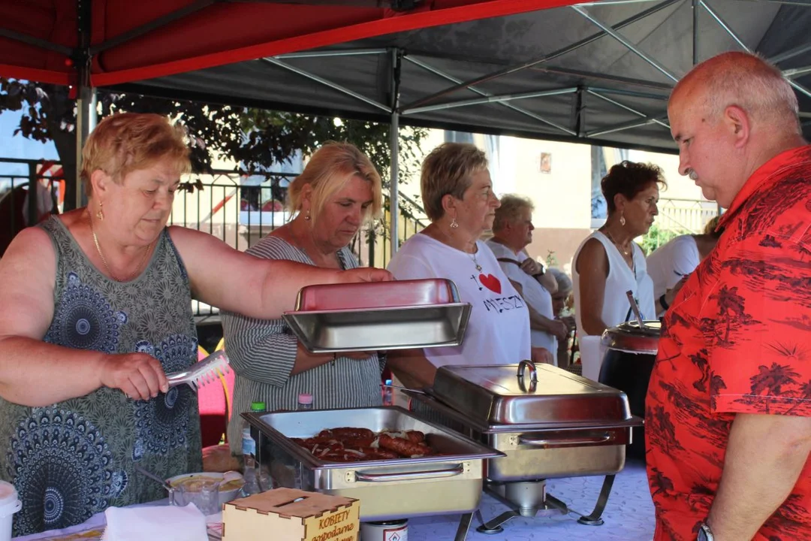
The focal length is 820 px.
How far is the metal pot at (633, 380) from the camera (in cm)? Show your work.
Edge pixels: (647, 320), (629, 457)
Physical span: about 33.7 cm
Span in the image = sqrt((647 - 629)^2 + (457 - 320)^2) = 138 px
Depth = focal length * physical span / span in the image = 820 * 33.7 / 138 = 200.2 cm
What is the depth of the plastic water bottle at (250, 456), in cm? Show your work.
Edge pixels: (248, 426), (250, 495)
Physical span: about 14.8 cm
Span in the image = sqrt((250 - 248)^2 + (495 - 426)^2) = 69 px
Depth = focal length * physical span / span in the image = 820 * 14.8 / 69 = 175.9 cm
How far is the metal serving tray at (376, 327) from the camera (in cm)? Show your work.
Edge pixels: (292, 332), (467, 323)
Physical span: about 33.6 cm
Span in the image = sqrt((467 - 292)^2 + (332 - 323)^2) = 175 px
Depth = focal length * physical span / span in the image = 820 * 33.6 / 175 = 157.4 cm
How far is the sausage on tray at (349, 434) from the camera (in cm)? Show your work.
Edge pixels: (317, 434), (375, 434)
Physical span: about 12.3 cm
Span in the image = 375 - 317 = 58 px
Depth = focal length * physical span / span in the image = 820 * 12.3 / 58 = 173.9 cm
